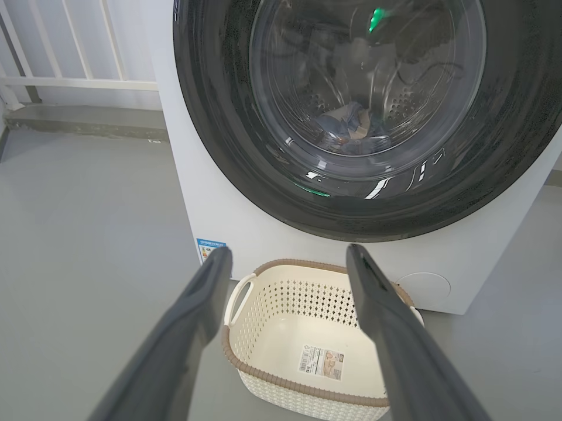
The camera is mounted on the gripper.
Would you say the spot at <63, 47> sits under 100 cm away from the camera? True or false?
False.

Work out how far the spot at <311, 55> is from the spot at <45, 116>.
About 158.4 cm, straight-line.

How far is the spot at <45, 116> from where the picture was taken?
139.1 cm from the camera.

